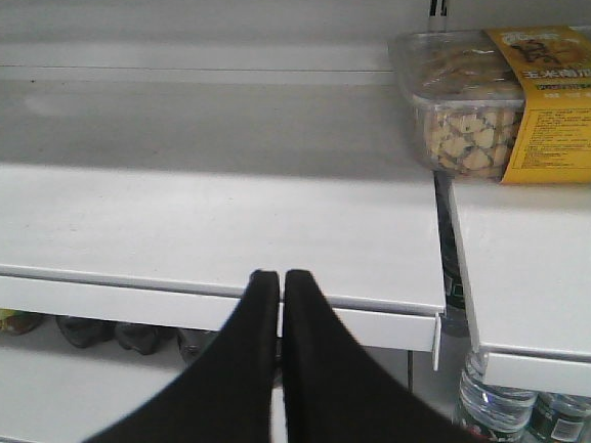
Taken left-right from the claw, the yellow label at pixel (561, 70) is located 21.3 cm to the right.
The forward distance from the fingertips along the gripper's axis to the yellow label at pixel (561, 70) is 28.5 cm.
